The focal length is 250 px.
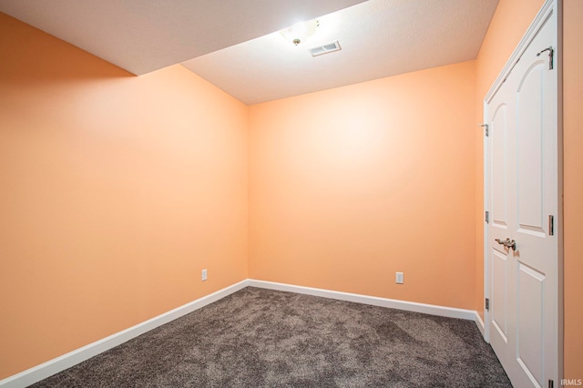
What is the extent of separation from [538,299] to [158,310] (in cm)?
296

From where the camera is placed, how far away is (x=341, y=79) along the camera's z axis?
306cm

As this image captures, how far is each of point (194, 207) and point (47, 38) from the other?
1.82 m

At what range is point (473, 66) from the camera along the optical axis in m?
2.62

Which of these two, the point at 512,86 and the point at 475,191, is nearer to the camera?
the point at 512,86

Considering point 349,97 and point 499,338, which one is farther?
point 349,97

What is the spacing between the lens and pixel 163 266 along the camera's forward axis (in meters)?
2.57

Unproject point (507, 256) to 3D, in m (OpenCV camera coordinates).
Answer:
(1.52, 0.44, 1.75)

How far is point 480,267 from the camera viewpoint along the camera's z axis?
2410mm

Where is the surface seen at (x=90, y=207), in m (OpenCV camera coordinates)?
(-1.62, 0.11, 2.00)

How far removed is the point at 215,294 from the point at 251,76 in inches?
108

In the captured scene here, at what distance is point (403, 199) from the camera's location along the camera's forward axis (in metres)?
2.91

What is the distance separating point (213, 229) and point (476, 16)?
336 cm

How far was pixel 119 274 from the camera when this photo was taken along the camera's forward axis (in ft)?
7.18

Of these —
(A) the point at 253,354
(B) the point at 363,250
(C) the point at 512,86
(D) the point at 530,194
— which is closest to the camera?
(D) the point at 530,194

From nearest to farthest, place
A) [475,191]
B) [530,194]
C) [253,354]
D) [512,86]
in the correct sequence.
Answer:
[530,194] < [512,86] < [253,354] < [475,191]

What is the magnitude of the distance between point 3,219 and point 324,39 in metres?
2.76

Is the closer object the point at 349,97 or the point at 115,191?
the point at 115,191

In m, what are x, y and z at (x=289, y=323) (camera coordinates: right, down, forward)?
(-0.02, 1.32, 2.54)

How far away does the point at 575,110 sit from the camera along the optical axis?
102 centimetres

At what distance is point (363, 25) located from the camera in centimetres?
212

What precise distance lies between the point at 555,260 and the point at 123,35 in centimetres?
283

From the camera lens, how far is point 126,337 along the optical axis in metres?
2.20
